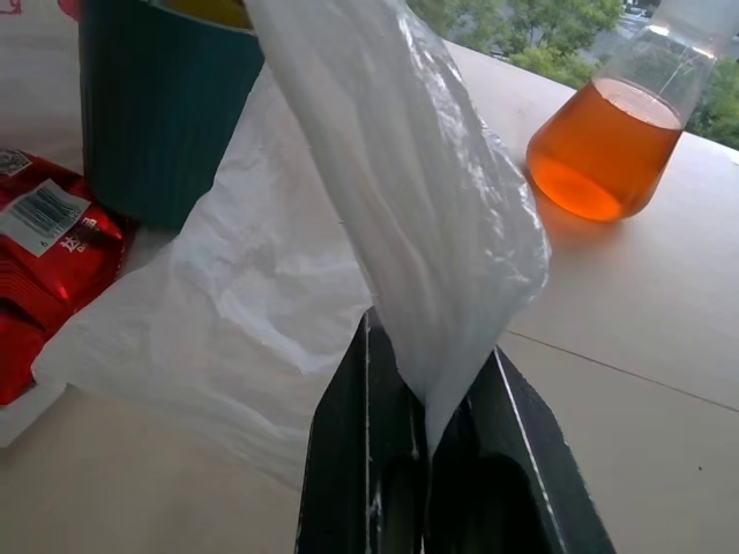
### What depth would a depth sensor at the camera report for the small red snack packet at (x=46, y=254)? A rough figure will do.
approx. 18 cm

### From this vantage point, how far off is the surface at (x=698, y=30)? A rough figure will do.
approx. 27 cm

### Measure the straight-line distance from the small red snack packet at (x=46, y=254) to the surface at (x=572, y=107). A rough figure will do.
approx. 31 cm

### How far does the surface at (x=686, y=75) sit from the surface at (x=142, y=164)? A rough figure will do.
approx. 32 cm

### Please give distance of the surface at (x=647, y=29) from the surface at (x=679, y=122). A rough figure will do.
approx. 6 cm

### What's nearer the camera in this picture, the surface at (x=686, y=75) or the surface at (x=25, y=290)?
the surface at (x=25, y=290)

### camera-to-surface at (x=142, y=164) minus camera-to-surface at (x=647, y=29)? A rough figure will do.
approx. -10 cm

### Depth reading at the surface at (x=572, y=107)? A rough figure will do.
approx. 30 cm

